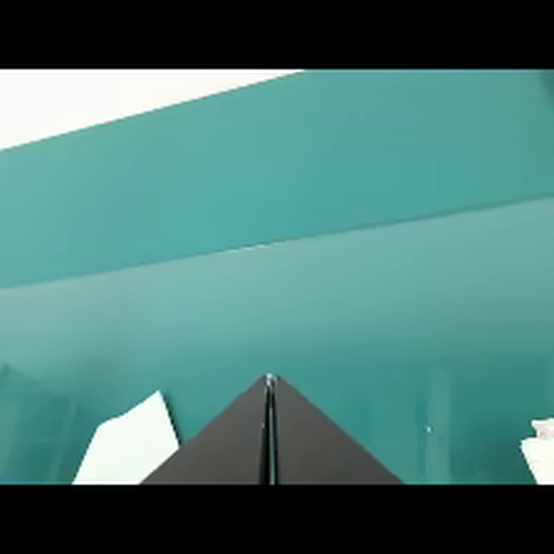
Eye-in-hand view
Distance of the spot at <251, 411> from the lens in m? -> 0.140
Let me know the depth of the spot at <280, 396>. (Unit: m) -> 0.151
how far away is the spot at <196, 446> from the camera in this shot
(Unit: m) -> 0.119
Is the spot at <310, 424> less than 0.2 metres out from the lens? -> Yes.
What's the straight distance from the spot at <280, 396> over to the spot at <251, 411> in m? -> 0.014
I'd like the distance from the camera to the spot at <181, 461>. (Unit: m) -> 0.112
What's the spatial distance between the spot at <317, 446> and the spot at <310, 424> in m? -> 0.013
